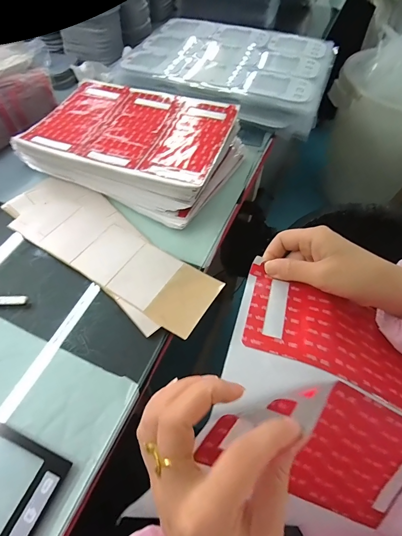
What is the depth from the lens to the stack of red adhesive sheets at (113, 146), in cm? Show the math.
Edges: (11, 140), (242, 160)
Physical span across the view ≈ 40.7 cm
Span in pixels = √((242 - 11)² + (160 - 140)²) = 232 px
Focal length ≈ 310 px
Distance = focal length · physical span / span in pixels = 310 · 40.7 / 232 = 54.4 cm
